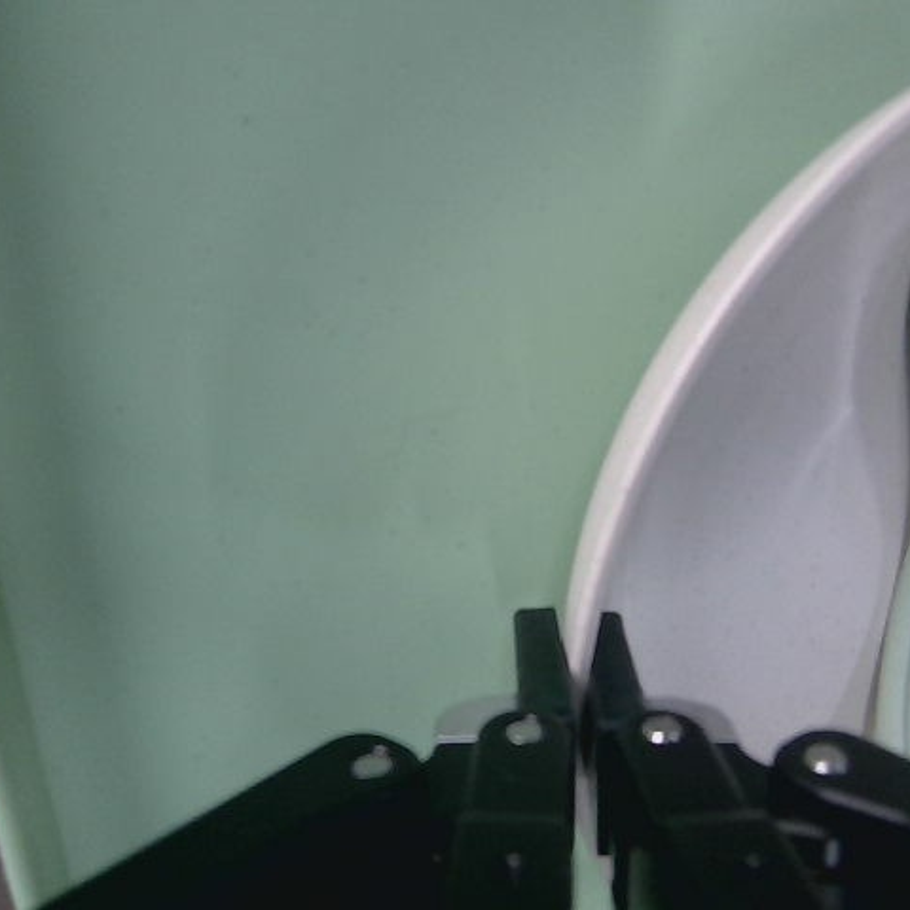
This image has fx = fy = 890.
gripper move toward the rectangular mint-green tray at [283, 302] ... 46 mm to the left; 65 mm up; 9 mm back
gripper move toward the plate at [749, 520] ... 39 mm to the right; 18 mm up; 32 mm forward
